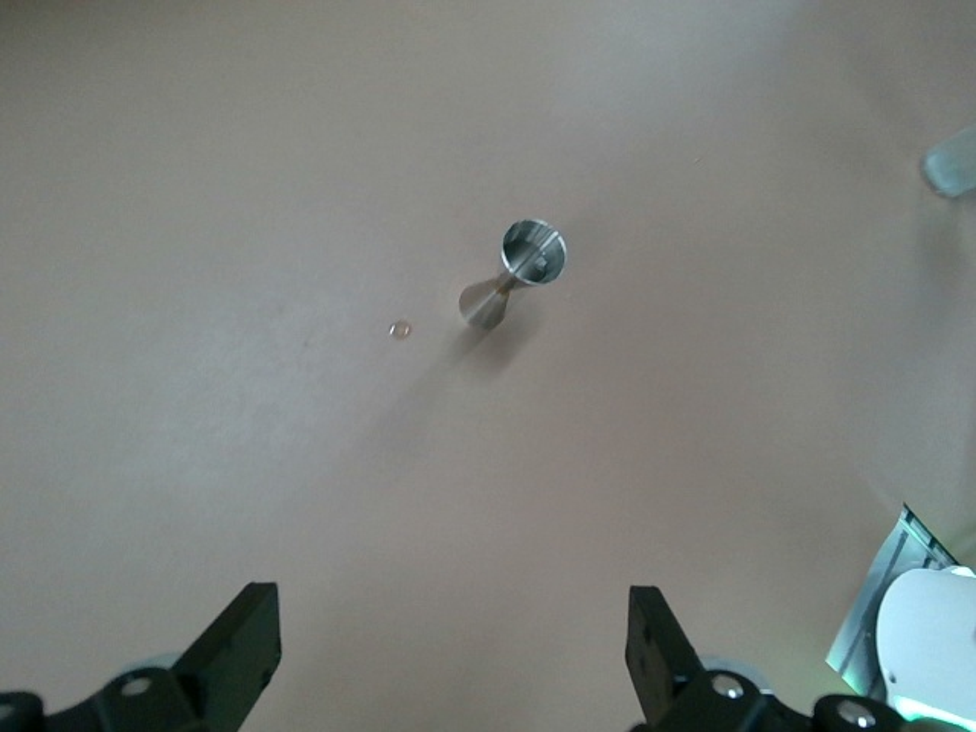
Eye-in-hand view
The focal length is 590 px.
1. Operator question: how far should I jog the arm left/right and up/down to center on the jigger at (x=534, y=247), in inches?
Approximately 1.5 in right and 5.0 in up.
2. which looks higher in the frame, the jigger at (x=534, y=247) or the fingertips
The jigger at (x=534, y=247) is higher in the frame.
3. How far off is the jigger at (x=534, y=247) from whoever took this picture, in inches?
Maybe 16.3 in.
